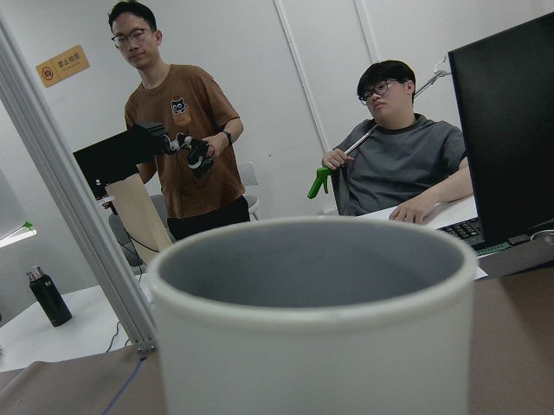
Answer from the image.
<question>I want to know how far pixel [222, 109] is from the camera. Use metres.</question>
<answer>around 1.83 metres</answer>
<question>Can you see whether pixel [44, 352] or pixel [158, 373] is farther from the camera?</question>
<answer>pixel [44, 352]</answer>
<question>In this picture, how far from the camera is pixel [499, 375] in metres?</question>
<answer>around 0.46 metres</answer>
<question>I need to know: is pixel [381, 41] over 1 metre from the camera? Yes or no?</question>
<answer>yes</answer>
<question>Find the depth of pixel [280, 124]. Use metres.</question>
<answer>around 2.54 metres</answer>
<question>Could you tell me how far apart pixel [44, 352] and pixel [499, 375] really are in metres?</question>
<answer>around 1.32 metres</answer>
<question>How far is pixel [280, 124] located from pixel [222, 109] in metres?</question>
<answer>around 0.76 metres</answer>
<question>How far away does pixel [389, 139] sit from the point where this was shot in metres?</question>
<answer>around 1.51 metres</answer>
